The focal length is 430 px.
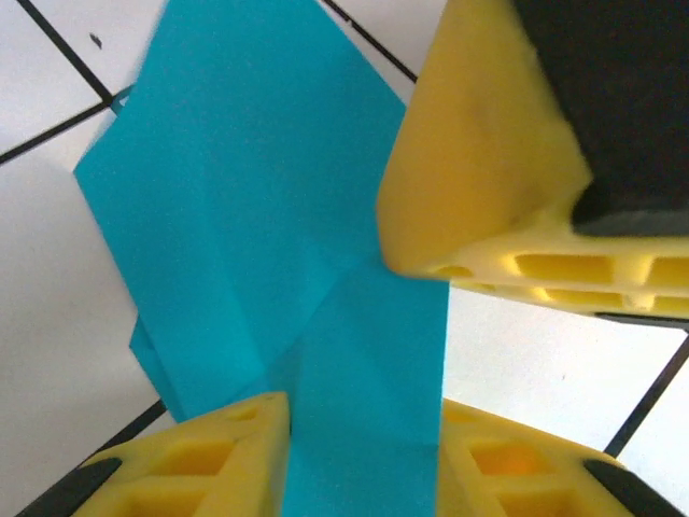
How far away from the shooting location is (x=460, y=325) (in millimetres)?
139

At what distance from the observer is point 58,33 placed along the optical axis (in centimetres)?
16.2

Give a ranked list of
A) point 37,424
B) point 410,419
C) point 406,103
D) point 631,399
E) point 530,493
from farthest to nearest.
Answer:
point 406,103 → point 631,399 → point 37,424 → point 410,419 → point 530,493

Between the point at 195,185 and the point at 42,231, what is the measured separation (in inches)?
2.03

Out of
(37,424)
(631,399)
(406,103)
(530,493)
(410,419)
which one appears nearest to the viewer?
(530,493)

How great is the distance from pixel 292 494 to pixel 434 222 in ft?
0.21

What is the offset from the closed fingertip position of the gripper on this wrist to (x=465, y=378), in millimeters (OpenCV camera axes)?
(37, 3, 39)

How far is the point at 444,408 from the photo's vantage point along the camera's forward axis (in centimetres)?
8.2

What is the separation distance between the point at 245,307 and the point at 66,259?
0.202ft

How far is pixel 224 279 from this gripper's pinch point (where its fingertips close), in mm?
55

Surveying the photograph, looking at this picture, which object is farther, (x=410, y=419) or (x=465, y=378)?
(x=465, y=378)

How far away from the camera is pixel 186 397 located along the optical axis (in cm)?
11.9

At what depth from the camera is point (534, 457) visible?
68 millimetres

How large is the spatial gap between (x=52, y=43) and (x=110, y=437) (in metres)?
0.15

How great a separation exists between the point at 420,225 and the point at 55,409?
0.12 meters

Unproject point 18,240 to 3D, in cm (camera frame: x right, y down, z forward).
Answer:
(-10.2, -0.6, 13.2)

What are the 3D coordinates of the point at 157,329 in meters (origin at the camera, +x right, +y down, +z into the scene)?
(-0.054, 0.020, 0.124)

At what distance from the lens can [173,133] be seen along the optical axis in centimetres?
13.9

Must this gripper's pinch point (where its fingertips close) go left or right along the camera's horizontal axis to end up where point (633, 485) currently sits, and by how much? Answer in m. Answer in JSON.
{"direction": "right", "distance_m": 0.039}

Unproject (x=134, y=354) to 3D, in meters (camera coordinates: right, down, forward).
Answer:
(-0.061, 0.028, 0.124)

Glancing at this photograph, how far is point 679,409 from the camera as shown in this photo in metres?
0.14

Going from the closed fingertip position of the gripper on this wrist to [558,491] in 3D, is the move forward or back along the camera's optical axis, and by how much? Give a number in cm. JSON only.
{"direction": "back", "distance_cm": 3.6}

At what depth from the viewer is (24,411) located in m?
0.12

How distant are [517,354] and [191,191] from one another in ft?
0.38

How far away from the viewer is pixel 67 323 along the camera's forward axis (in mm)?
125

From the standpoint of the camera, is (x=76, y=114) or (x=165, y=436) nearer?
(x=165, y=436)
